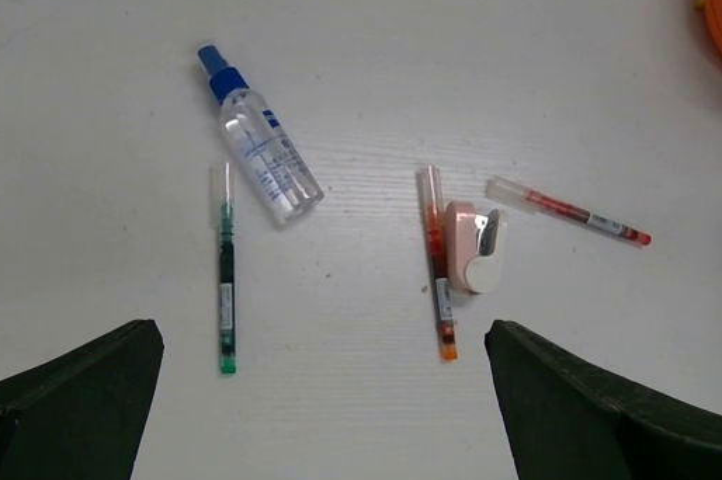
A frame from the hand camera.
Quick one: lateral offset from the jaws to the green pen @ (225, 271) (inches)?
2.8 left

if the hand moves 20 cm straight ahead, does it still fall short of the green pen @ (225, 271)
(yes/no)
no

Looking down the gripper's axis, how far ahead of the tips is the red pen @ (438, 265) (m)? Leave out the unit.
0.166

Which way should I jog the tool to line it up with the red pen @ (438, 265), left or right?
right

